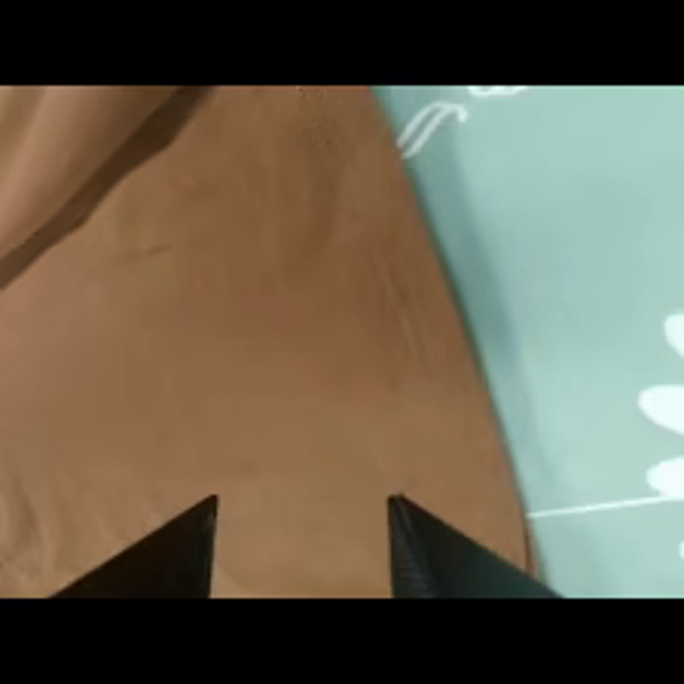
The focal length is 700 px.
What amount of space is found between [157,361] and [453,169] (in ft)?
0.406

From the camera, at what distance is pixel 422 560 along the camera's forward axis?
160mm

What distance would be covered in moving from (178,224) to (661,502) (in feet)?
0.549

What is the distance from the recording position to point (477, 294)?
199 millimetres

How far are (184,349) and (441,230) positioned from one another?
9.9 cm

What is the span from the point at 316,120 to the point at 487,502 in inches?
4.94

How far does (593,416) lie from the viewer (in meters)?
0.189

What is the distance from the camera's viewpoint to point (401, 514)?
0.589 feet

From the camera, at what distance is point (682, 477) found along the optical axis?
18.0cm

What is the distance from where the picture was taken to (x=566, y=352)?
188 mm

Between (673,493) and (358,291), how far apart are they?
10.1 cm

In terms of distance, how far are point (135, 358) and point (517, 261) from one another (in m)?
0.141

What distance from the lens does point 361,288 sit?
21.0cm

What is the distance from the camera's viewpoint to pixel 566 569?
0.211 m

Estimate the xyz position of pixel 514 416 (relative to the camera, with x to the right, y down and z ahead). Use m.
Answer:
(0.064, 0.011, 0.204)

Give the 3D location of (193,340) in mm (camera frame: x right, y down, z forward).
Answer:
(-36, -14, 244)

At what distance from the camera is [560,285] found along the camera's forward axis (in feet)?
0.601

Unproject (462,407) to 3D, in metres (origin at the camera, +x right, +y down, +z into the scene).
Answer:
(0.049, 0.008, 0.209)

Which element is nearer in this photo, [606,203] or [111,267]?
[606,203]

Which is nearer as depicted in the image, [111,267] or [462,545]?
[462,545]
